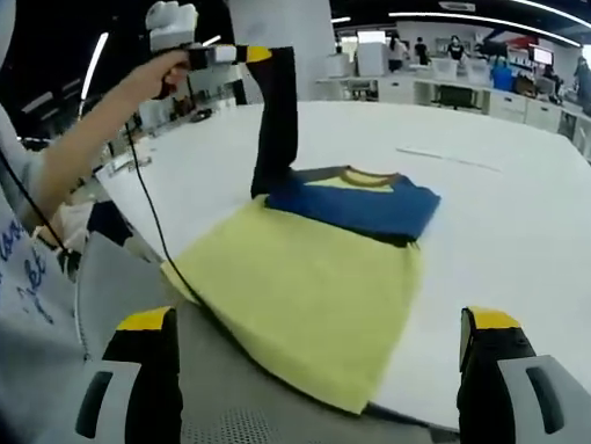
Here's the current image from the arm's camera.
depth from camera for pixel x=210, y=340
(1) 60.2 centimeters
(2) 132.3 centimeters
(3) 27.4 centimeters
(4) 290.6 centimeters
3
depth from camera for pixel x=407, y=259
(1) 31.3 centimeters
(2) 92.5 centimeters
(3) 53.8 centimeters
1
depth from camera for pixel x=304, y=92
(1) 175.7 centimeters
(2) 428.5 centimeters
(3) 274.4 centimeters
3
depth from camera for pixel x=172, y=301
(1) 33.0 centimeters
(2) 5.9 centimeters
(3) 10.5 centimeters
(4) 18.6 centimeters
1
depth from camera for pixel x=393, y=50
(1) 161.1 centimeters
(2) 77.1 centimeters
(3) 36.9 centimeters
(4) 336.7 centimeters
4
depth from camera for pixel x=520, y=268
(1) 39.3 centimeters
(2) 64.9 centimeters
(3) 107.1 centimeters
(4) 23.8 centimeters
4
